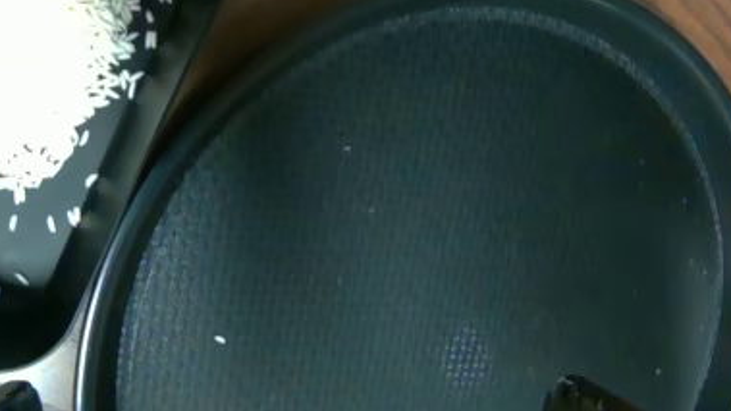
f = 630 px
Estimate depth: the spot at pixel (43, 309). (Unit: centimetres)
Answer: 22.6 centimetres.
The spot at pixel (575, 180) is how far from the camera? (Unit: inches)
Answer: 12.7 inches.
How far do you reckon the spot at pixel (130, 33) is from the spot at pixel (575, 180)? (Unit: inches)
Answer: 8.7 inches.
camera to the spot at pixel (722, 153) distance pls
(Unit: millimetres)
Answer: 352 millimetres.
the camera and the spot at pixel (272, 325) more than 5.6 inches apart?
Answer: Yep.
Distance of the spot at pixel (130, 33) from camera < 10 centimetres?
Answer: Nope.
